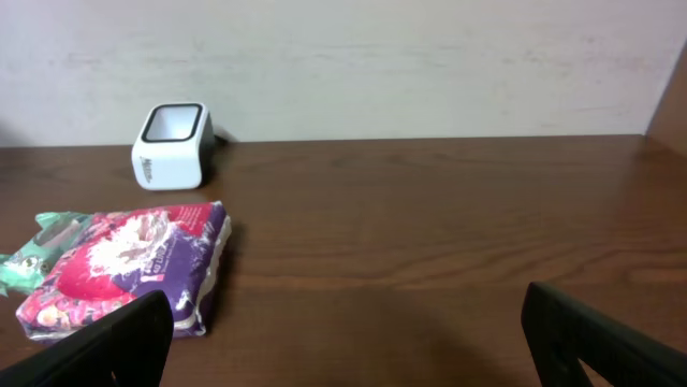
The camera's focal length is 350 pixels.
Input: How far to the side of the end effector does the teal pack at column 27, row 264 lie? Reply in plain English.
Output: The sideways correction needed to align the end effector with the teal pack at column 27, row 264 is 26.1 cm to the left.
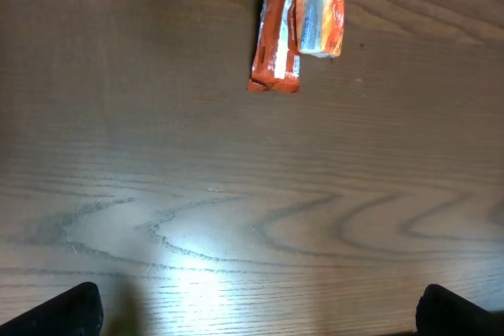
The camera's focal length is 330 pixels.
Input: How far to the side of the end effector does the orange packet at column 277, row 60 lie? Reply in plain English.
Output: The sideways correction needed to align the end effector with the orange packet at column 277, row 60 is 1.8 cm to the right.
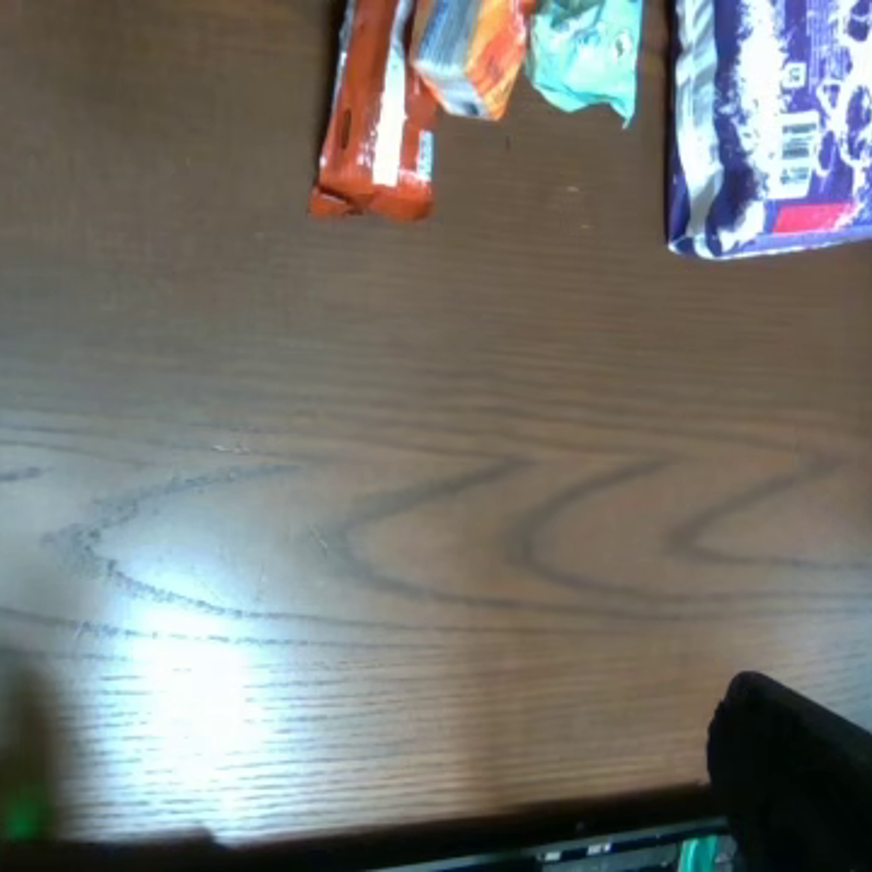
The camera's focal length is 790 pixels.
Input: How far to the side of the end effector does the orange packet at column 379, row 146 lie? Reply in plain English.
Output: The sideways correction needed to align the end effector with the orange packet at column 379, row 146 is 1.8 cm to the right.
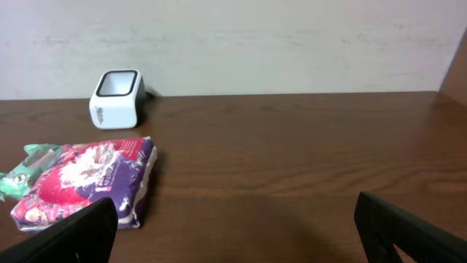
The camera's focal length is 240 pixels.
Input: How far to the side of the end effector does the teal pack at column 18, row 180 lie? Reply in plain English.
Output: The sideways correction needed to align the end effector with the teal pack at column 18, row 180 is 26.1 cm to the left.
